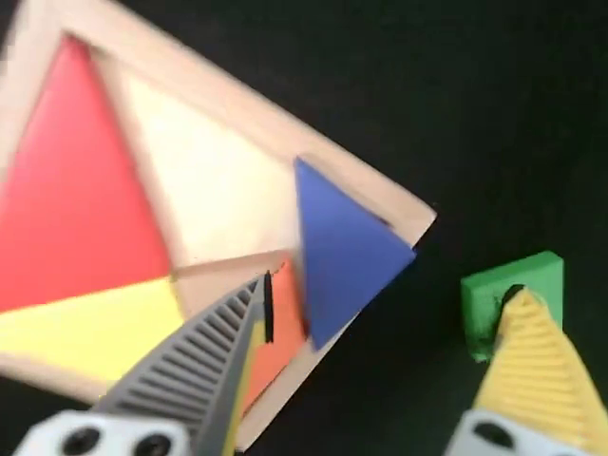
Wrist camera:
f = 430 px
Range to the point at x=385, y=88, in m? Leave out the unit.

0.128

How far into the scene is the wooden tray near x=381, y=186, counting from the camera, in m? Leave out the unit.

0.134

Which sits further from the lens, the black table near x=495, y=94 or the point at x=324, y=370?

point at x=324, y=370

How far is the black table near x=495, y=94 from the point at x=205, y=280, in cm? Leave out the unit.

10.8

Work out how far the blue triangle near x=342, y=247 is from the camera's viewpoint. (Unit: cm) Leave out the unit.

13.3

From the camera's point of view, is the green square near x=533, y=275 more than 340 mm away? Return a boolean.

False

